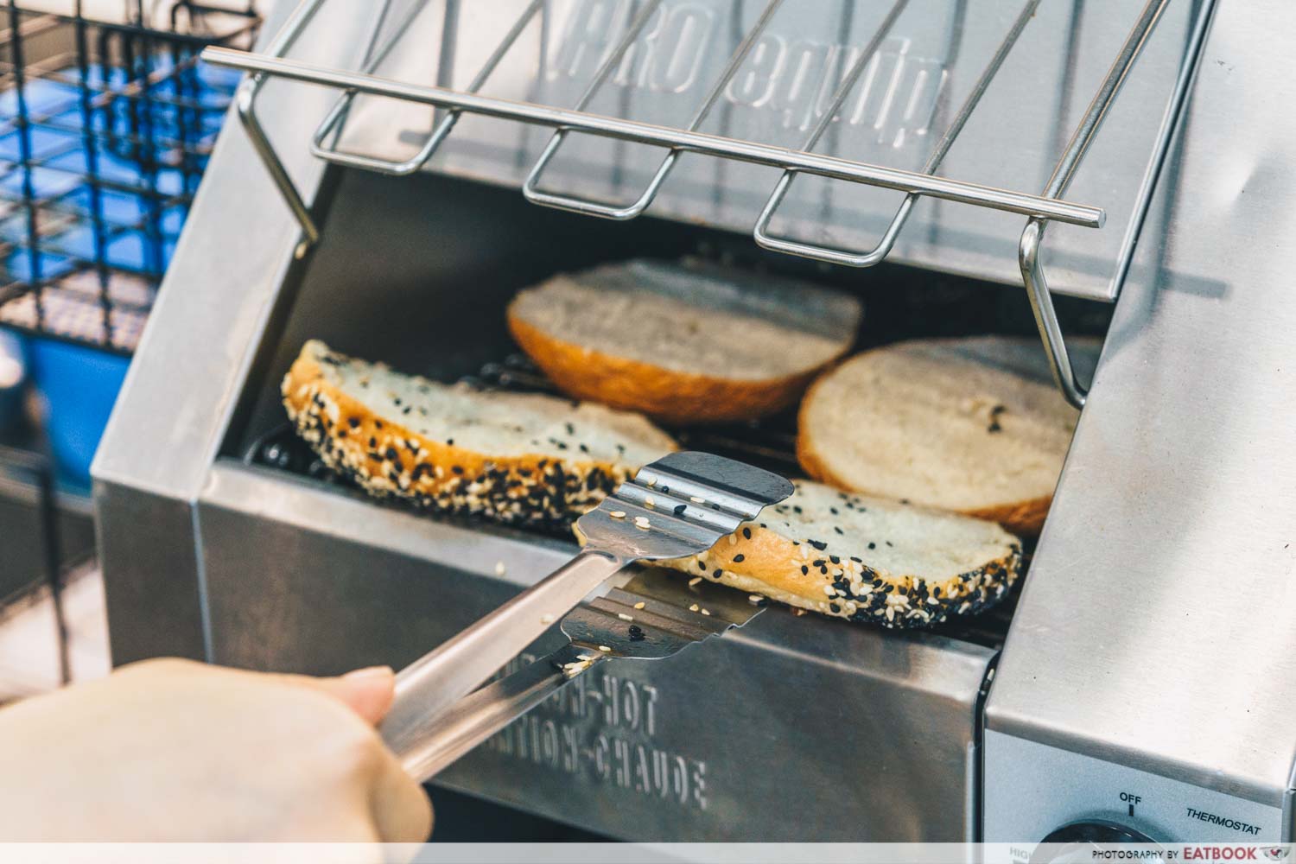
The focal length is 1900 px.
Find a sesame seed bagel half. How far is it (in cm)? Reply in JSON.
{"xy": [466, 441], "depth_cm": 58.5}
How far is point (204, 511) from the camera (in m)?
0.60
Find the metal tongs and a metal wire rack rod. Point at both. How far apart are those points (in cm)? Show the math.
Metal tongs: at (613, 542), depth ≈ 50.3 cm
Metal wire rack rod: at (637, 136), depth ≈ 52.6 cm
Gap across the image ≈ 11.1 cm
Depth gap = 52.6 − 50.3 = 2.3 cm
Distance = √(gap across the image² + depth gap²) = √(11.1² + 2.3²) = 11.3 cm
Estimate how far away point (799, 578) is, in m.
0.53
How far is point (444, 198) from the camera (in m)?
0.68
